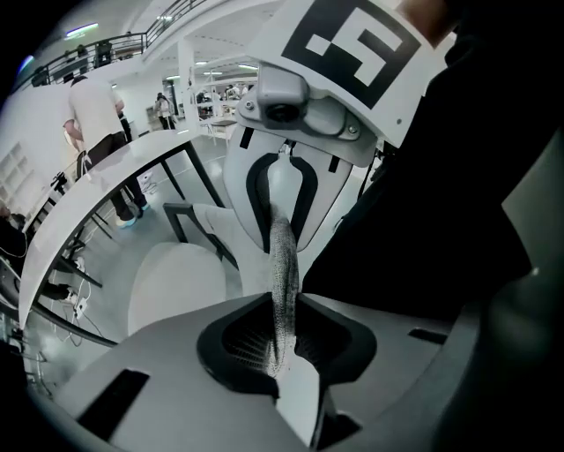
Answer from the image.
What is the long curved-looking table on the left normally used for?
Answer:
It is normally used for working at or putting things on.
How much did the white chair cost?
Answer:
Can't tell from the photo.
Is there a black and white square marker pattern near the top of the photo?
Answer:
Yes, there is a black and white square marker near the top.
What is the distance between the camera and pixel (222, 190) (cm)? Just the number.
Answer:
148.1
